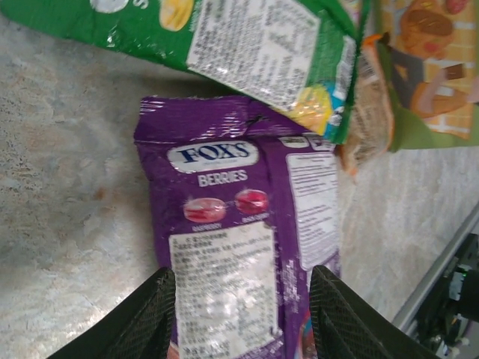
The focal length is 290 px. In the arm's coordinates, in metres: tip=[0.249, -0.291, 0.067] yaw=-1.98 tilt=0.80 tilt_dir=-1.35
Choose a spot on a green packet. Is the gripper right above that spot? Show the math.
Green packet: pixel (285, 52)
Spot straight below the gripper: (192, 258)
Error right in the image ≈ 0.043 m
Error up in the image ≈ 0.091 m
Image right, in the arm's axes = (cos(yaw), sin(yaw)) = (cos(-1.98), sin(-1.98)) = (-0.398, -0.917)
Image up, in the arm's axes = (-sin(yaw), cos(yaw)) = (0.917, -0.398)
Move = error right · image right + error up · image up = 0.043 · (-0.398, -0.917) + 0.091 · (0.917, -0.398) = (0.066, -0.076) m
Target = tip + move = (0.249, -0.291) + (0.066, -0.076) = (0.315, -0.367) m
Distance to move = √(0.066² + (-0.076)²) = 0.101 m
Lined up (within 0.02 m)? 0.101 ≥ 0.02, so no
